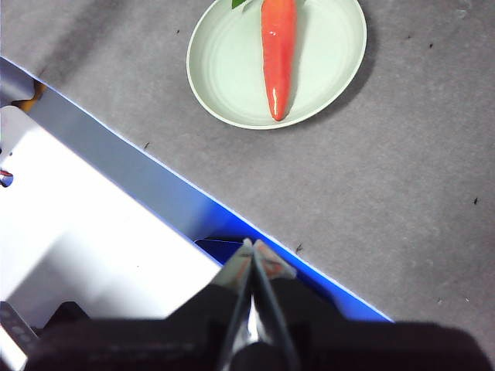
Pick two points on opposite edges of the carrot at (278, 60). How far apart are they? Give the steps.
Real span ~ 3.0 cm
Endpoints: (264, 60), (291, 60)
Span in the image = 291 - 264 = 27 px
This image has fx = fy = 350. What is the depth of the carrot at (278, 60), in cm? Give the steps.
Depth = focal length * real span / span in the image = 350 * 3.0 / 27 = 38.9 cm
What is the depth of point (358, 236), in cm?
32.7
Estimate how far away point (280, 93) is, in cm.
36.2
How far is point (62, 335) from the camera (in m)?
0.054
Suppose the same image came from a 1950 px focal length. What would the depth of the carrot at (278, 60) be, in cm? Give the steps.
Depth = focal length * real span / span in the image = 1950 * 3.0 / 27 = 216.7 cm
